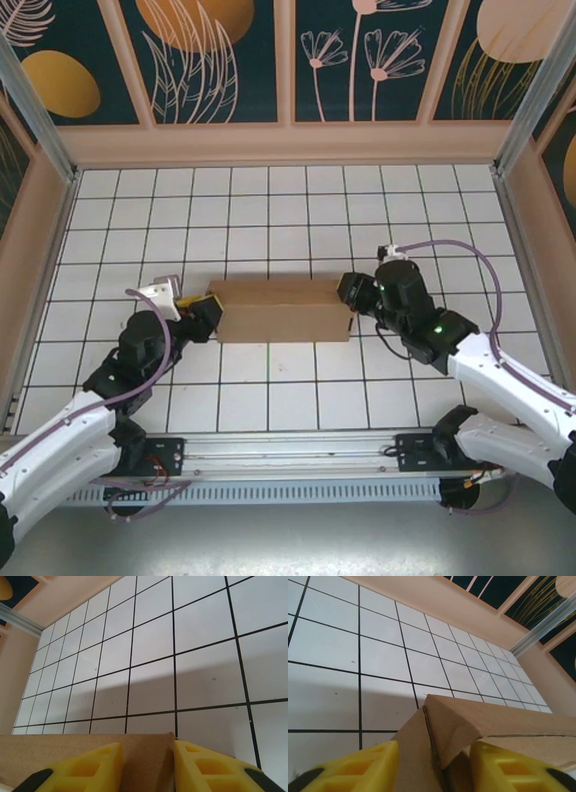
shift to point the jaws at the box at 490,719	3.2 cm right / 0.9 cm up
the box at 490,719 depth value	10.1 cm
